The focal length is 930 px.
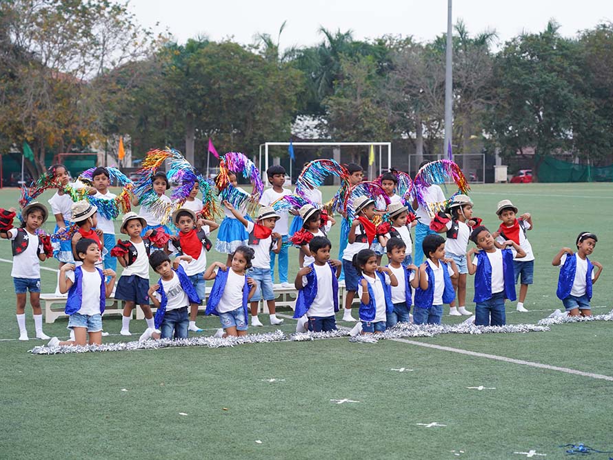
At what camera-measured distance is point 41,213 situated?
8.60 metres

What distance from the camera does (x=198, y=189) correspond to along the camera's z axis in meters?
10.2

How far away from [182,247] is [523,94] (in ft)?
169

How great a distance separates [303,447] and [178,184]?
243 inches

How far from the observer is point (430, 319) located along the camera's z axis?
29.0ft

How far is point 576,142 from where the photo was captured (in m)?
58.7

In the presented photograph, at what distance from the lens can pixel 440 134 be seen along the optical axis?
6036 centimetres

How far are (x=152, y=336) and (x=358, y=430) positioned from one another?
3320mm

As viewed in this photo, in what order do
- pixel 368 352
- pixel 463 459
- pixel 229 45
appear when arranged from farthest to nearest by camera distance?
pixel 229 45, pixel 368 352, pixel 463 459

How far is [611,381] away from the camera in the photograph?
6.49m

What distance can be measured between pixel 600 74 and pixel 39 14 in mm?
33562

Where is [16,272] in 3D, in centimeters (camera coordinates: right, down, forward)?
(-265, 39, 851)

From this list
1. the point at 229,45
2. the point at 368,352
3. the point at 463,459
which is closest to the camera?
the point at 463,459

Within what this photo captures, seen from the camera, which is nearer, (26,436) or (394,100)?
(26,436)

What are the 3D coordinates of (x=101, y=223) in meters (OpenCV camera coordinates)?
(-2.25, -0.07, 10.16)

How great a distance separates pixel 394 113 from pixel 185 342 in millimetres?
52508

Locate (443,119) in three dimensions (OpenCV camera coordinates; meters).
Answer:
(8.66, -7.00, 58.58)

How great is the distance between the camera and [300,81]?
58702 millimetres

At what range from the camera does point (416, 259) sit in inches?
456

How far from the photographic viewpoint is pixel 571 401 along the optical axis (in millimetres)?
5953

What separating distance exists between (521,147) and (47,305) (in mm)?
53237

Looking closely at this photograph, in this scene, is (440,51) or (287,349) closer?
(287,349)
